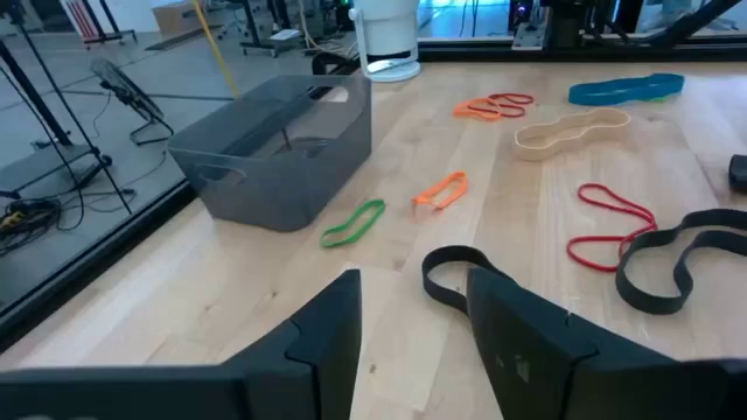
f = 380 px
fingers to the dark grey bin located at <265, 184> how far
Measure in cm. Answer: About 23.4 cm.
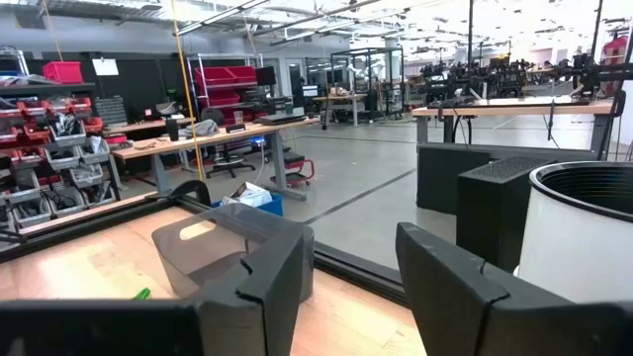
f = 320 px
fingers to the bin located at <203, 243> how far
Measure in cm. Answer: About 41.2 cm.
